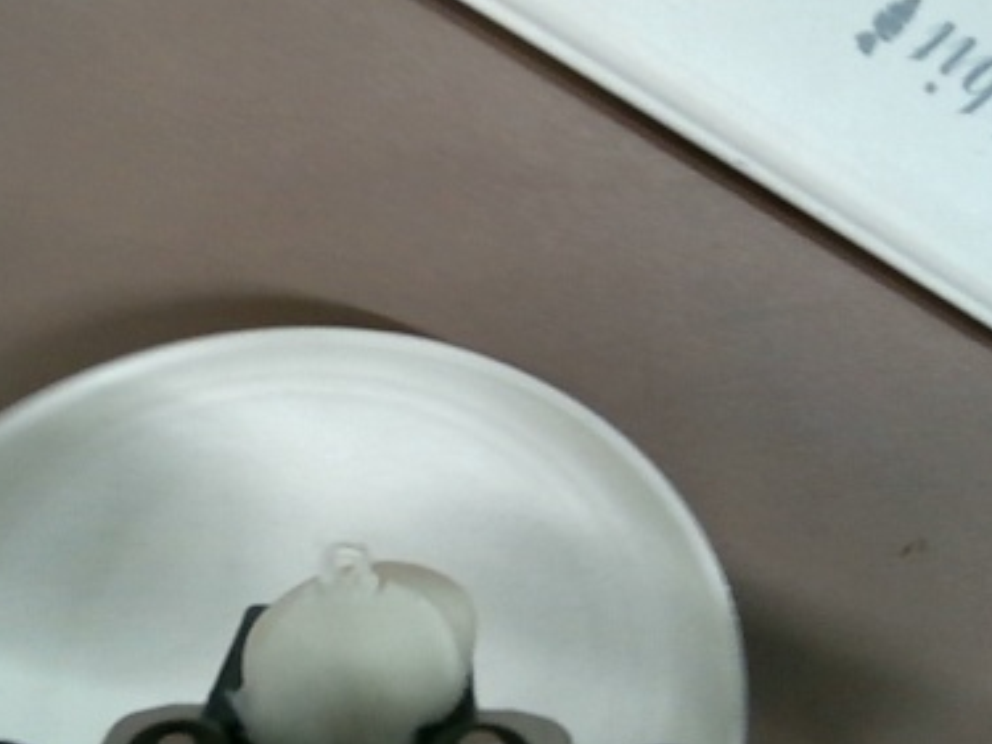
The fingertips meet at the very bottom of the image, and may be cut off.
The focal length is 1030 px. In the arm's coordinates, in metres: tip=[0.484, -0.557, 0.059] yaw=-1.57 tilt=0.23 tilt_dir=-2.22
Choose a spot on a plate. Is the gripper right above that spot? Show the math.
Plate: at (38, 549)
Spot straight below the gripper: (321, 556)
Error right in the image ≈ -0.057 m
Error up in the image ≈ 0.008 m
Image right, in the arm's axes = (cos(yaw), sin(yaw)) = (cos(-1.57), sin(-1.57)) = (0.001, -1.000)
Image up, in the arm's axes = (-sin(yaw), cos(yaw)) = (1.000, 0.001)
Move = error right × image right + error up × image up = -0.057 × (0.001, -1.000) + 0.008 × (1.000, 0.001) = (0.008, 0.057) m
New position = tip + move = (0.484, -0.557) + (0.008, 0.057) = (0.492, -0.500) m
Distance to move = √(0.008² + 0.057²) = 0.058 m
Lined up (within 0.02 m)? 0.058 ≥ 0.02, so no
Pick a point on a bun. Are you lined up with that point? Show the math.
Bun: at (353, 705)
Spot straight below the gripper: (321, 556)
Error right in the image ≈ -0.004 m
Error up in the image ≈ 0.026 m (measured parallel to the ground, though from here the point appears below the landing spot)
Image right, in the arm's axes = (cos(yaw), sin(yaw)) = (cos(-1.57), sin(-1.57)) = (0.001, -1.000)
Image up, in the arm's axes = (-sin(yaw), cos(yaw)) = (1.000, 0.001)
Move = error right × image right + error up × image up = -0.004 × (0.001, -1.000) + 0.026 × (1.000, 0.001) = (0.026, 0.004) m
New position = tip + move = (0.484, -0.557) + (0.026, 0.004) = (0.510, -0.553) m
Distance to move = √(0.026² + 0.004²) = 0.026 m
Lined up (within 0.02 m)? 0.026 ≥ 0.02, so no
